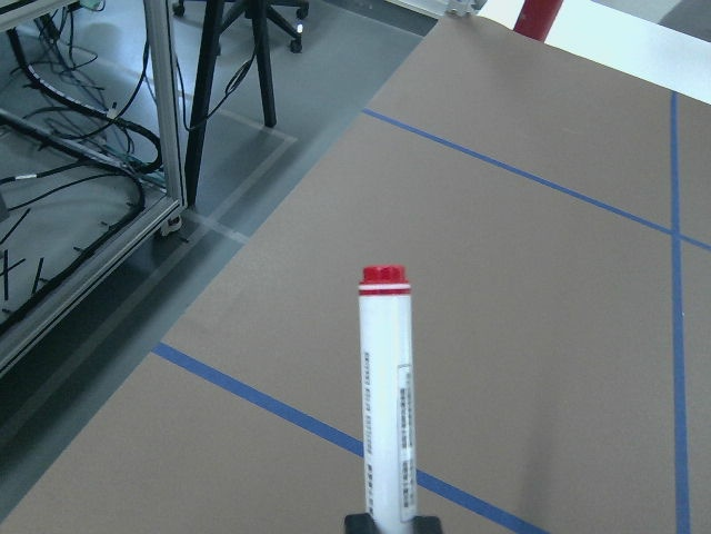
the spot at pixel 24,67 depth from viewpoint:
138.1 centimetres
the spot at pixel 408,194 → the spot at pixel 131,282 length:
120.2 centimetres
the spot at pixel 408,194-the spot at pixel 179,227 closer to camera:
the spot at pixel 408,194
